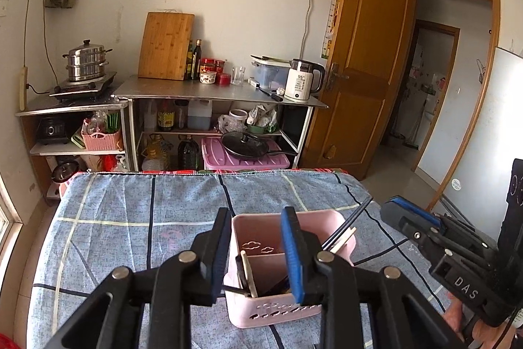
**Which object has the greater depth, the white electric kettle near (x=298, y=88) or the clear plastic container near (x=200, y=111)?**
I'd go with the clear plastic container.

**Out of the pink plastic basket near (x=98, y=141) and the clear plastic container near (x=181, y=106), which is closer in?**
That's the pink plastic basket.

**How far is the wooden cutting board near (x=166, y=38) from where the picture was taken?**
It's 117.8cm away.

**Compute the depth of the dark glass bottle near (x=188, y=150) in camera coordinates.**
153.2cm.

